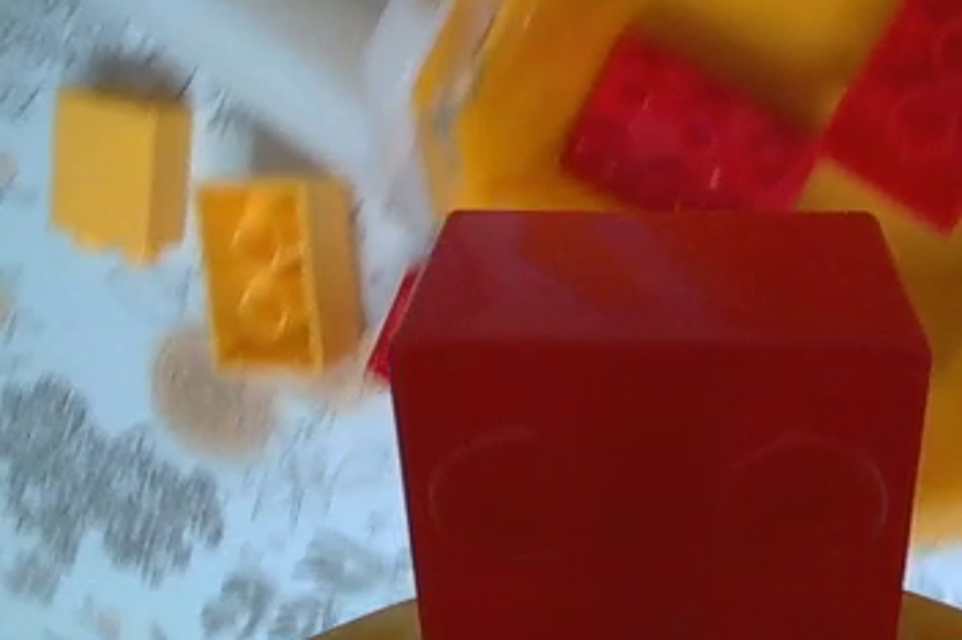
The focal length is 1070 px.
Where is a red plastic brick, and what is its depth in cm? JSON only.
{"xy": [662, 411], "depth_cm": 6.3}
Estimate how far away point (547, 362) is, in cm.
6.3
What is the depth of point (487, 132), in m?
0.195
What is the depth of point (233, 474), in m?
0.300
